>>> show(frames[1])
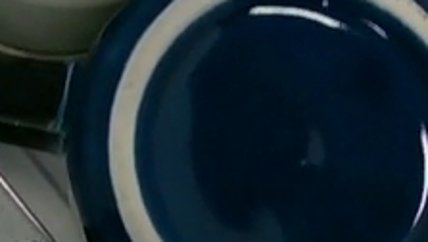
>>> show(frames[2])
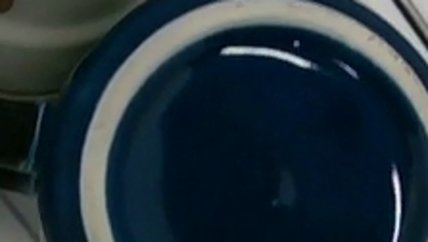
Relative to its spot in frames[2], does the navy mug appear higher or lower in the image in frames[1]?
Higher.
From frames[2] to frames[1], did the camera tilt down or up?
Down.
